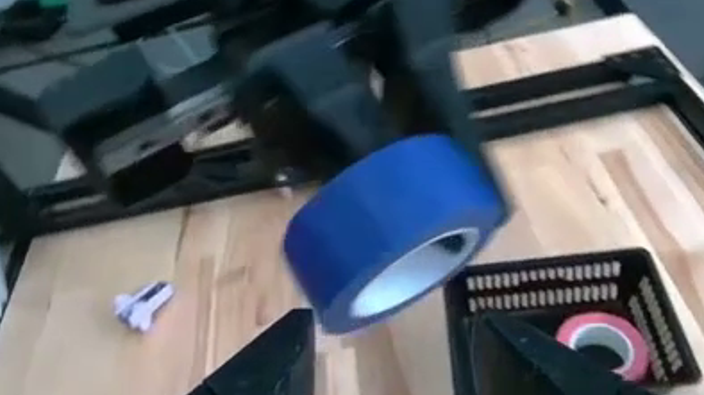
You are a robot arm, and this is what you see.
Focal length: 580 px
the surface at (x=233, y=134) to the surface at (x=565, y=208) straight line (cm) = 40
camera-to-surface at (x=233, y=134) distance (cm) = 72
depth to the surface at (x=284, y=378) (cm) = 8
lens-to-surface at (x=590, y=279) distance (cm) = 45
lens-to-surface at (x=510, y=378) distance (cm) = 9
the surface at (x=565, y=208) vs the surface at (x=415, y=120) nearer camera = surface at (x=415, y=120)
